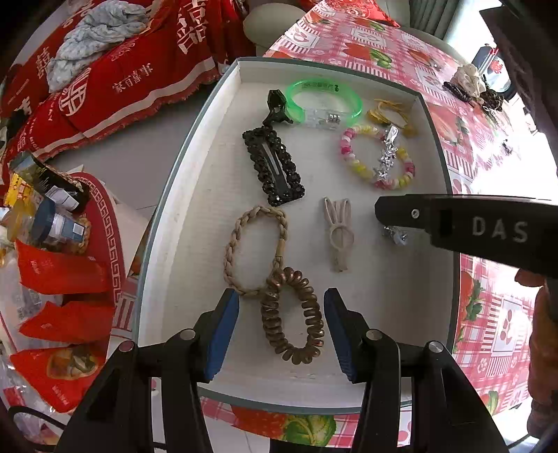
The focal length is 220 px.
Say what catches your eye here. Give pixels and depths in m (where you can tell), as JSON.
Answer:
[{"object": "shallow white tray", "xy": [195, 194], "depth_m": 0.160}, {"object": "braided tan hair tie", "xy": [256, 249]}, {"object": "brown coil hair tie", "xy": [293, 317]}]

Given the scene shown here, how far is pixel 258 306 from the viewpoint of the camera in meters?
0.137

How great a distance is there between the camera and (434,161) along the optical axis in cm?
15.0

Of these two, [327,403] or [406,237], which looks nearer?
[327,403]

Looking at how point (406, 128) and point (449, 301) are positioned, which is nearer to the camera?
point (449, 301)

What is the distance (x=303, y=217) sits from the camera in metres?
0.153

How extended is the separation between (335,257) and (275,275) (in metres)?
0.044

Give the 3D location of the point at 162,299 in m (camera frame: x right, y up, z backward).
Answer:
(-0.086, -0.044, -0.135)

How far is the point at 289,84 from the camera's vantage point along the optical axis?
7.64 inches

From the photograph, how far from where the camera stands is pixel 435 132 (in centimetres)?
14.7

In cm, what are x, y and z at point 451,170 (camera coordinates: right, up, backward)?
(19.0, 7.5, -17.6)

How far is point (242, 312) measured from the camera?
136 millimetres

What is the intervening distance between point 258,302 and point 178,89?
1003mm

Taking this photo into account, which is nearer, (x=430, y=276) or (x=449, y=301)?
(x=449, y=301)

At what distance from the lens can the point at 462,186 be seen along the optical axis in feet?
0.558

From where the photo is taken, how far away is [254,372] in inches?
4.93

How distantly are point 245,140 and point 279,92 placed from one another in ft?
0.165

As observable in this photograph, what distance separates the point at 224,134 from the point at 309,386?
0.216 metres
